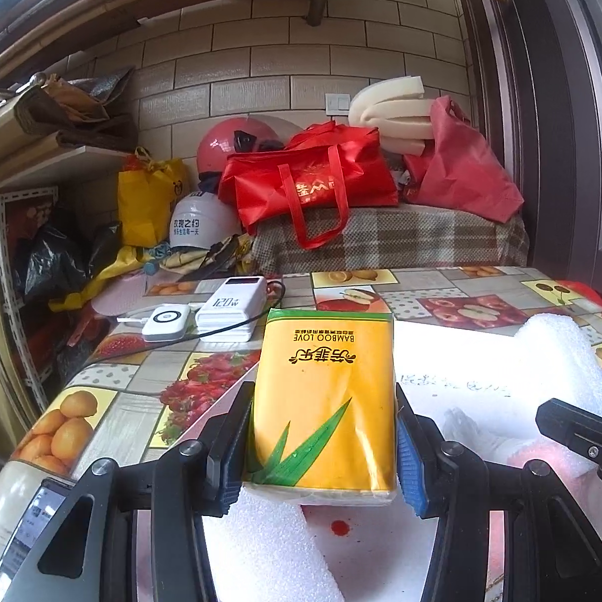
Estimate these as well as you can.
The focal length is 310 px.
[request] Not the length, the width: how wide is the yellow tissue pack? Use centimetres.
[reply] 4.7cm
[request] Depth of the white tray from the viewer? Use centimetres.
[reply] 11.9cm
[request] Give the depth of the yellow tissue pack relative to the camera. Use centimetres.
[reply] 9.6cm
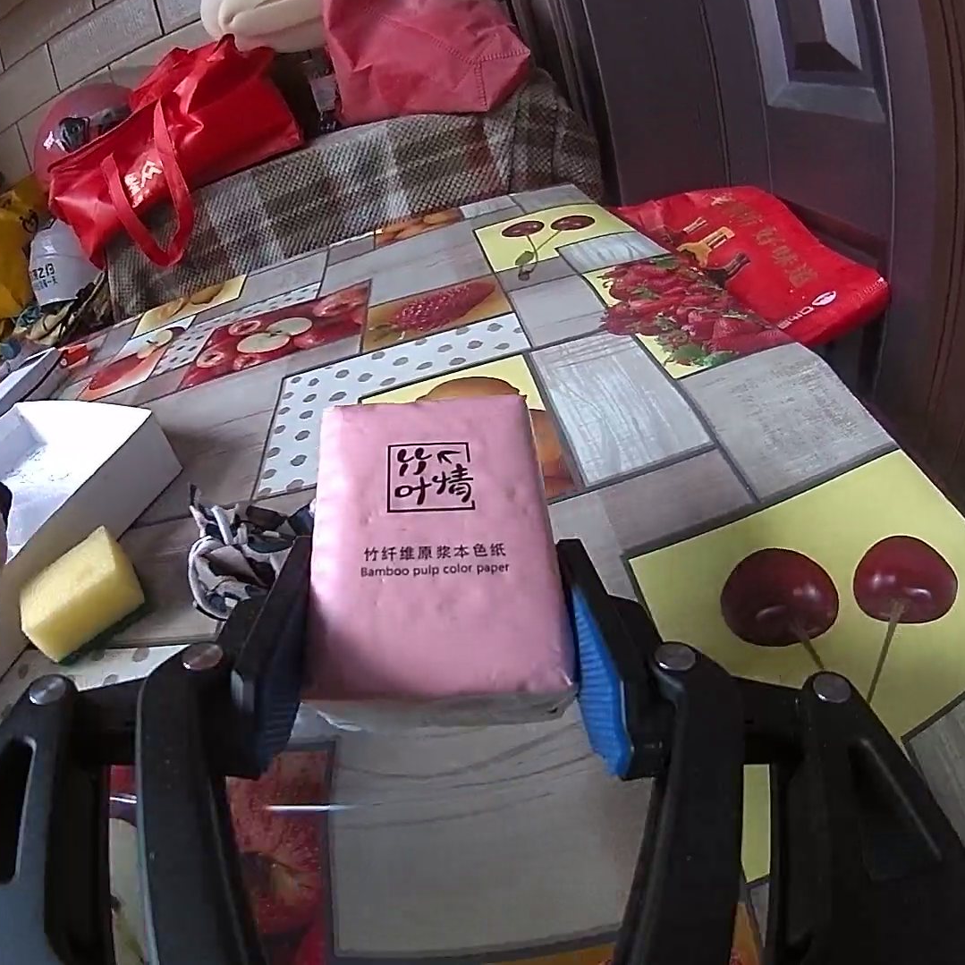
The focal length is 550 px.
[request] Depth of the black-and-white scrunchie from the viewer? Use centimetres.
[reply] 18.0cm
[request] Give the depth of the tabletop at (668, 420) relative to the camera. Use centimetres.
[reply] 22.4cm
